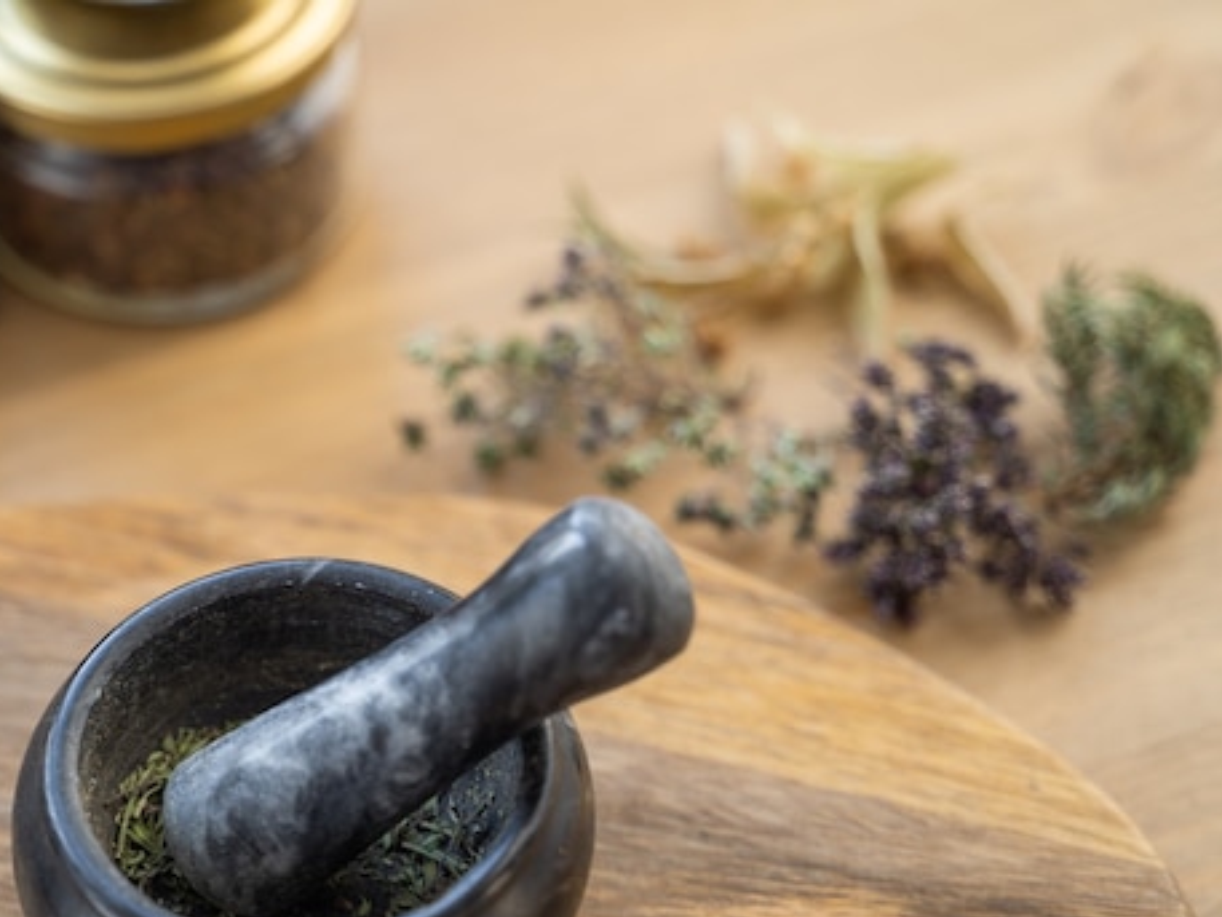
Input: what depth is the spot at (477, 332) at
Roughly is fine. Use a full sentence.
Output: The range from the camera to the spot at (477, 332) is 80 centimetres.
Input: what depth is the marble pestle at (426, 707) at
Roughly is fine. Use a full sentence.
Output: The range from the camera to the marble pestle at (426, 707) is 56 centimetres.
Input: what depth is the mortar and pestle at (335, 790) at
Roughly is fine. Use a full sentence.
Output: The range from the camera to the mortar and pestle at (335, 790) is 57 centimetres.
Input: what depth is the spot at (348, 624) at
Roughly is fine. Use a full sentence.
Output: The range from the camera to the spot at (348, 624) is 61 centimetres.
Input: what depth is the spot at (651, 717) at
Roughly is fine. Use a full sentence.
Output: The range from the camera to the spot at (651, 717) is 67 centimetres.
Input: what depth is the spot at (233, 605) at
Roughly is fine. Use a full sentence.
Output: The range from the camera to the spot at (233, 605) is 60 centimetres.
